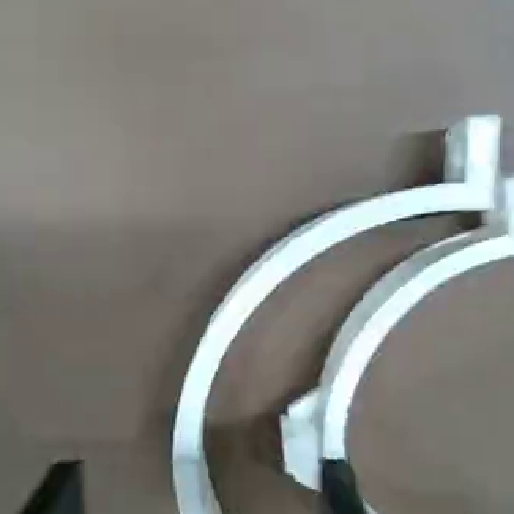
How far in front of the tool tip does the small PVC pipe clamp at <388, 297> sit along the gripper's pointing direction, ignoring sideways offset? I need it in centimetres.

2 cm

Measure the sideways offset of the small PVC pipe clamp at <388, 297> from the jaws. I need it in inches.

right by 2 in

